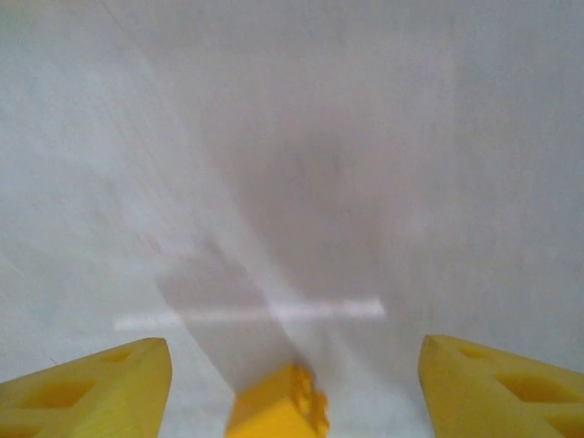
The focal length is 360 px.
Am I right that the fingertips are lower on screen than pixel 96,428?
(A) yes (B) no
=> B
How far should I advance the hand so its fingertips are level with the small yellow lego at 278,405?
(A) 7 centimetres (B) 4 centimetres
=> B
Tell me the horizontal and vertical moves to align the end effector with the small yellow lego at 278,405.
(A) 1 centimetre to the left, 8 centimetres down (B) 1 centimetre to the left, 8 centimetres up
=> A
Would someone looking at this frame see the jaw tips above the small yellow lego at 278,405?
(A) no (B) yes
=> B
